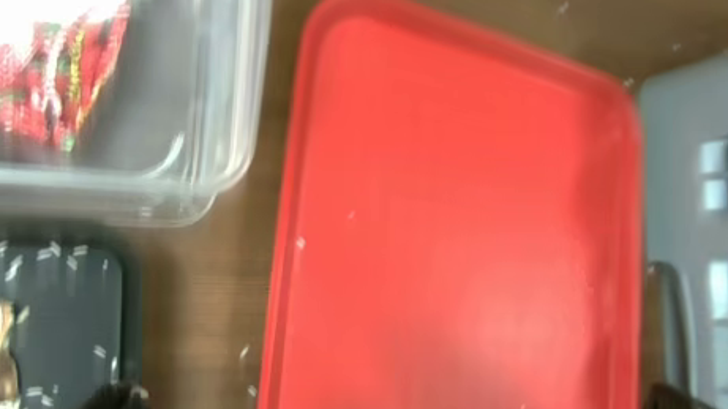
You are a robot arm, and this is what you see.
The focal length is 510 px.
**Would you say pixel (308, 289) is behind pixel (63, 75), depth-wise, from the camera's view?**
yes

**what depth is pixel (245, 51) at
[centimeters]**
21.2cm

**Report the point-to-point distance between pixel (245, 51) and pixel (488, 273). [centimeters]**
22.8cm

